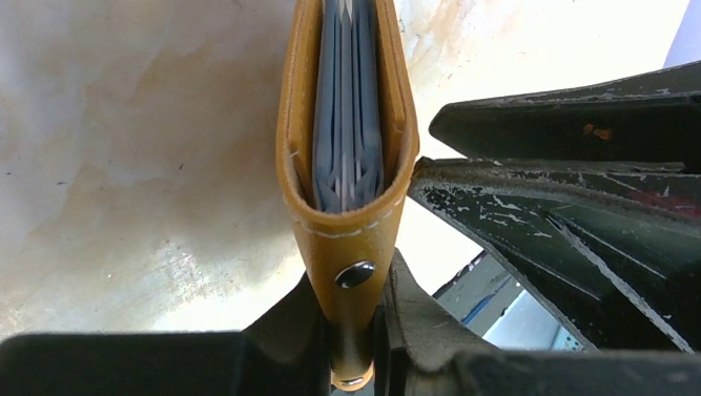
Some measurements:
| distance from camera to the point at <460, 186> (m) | 0.112 |
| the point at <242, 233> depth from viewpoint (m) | 0.146 |
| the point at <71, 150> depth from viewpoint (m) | 0.098 |
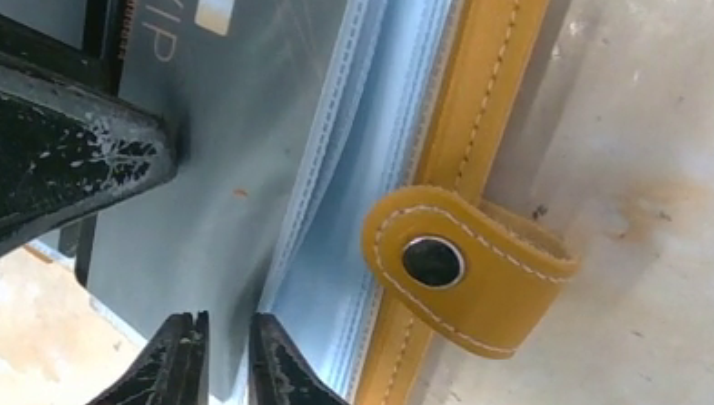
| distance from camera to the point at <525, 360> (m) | 0.154 |
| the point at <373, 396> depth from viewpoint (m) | 0.164 |
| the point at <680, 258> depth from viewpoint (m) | 0.137 |
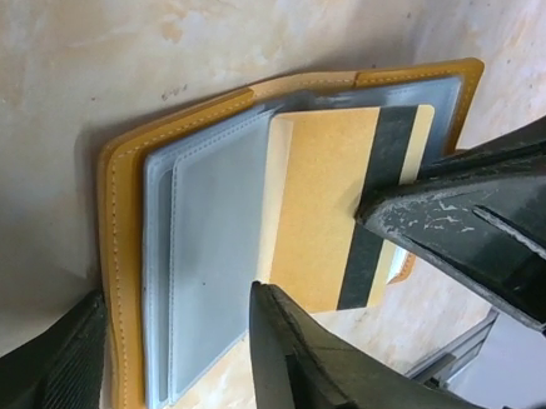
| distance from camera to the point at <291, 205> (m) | 0.185 |
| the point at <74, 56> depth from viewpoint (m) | 0.110 |
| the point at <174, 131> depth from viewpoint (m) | 0.135 |
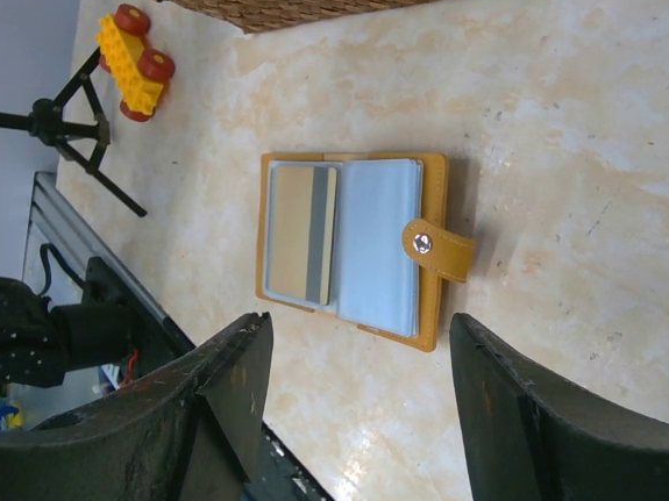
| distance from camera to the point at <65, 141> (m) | 0.490 |
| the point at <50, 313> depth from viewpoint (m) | 0.470 |
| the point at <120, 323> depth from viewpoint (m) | 0.490 |
